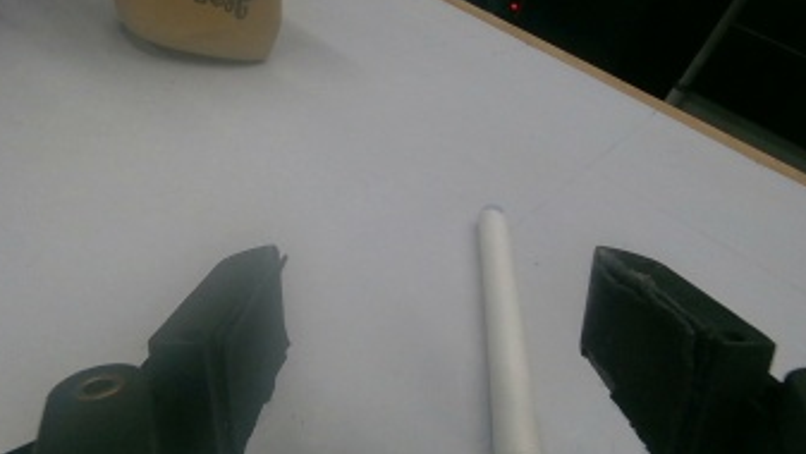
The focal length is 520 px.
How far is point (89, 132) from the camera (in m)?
0.210
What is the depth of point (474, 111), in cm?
31.5
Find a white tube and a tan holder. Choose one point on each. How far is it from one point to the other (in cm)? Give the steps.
White tube: at (508, 364), depth ≈ 16.2 cm
Tan holder: at (202, 17), depth ≈ 24.3 cm
Offset across the image ≈ 19.4 cm
Depth offset = 24.3 − 16.2 = 8.1 cm
Straight-line distance = √(offset across the image² + depth offset²) = √(19.4² + 8.1²) = 21.0 cm
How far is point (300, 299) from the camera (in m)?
0.173
